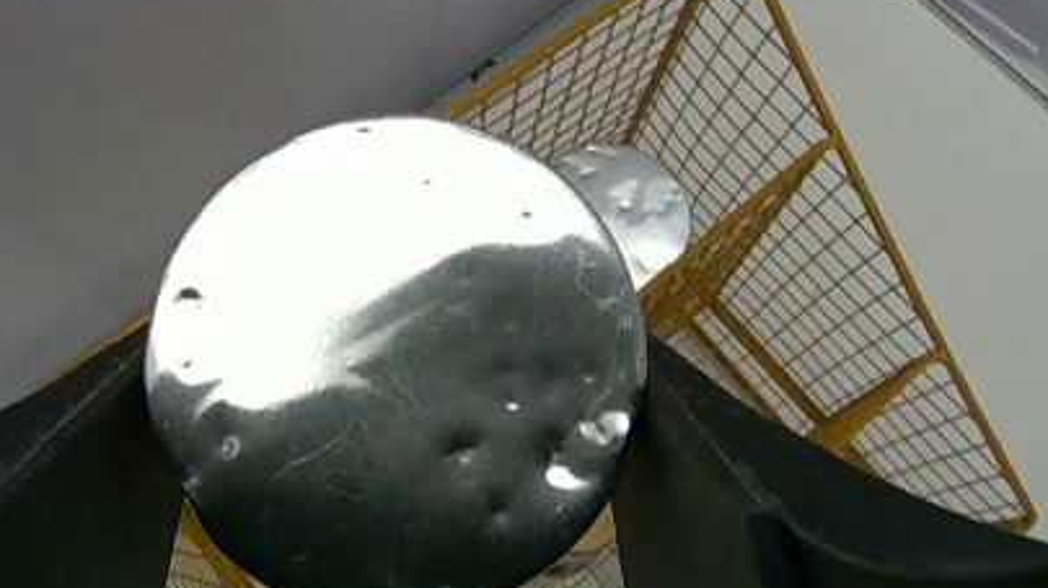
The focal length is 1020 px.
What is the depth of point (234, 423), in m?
0.11
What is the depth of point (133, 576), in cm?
11.7
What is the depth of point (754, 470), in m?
0.09
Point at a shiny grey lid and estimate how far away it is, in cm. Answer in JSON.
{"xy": [394, 353], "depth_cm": 11.2}
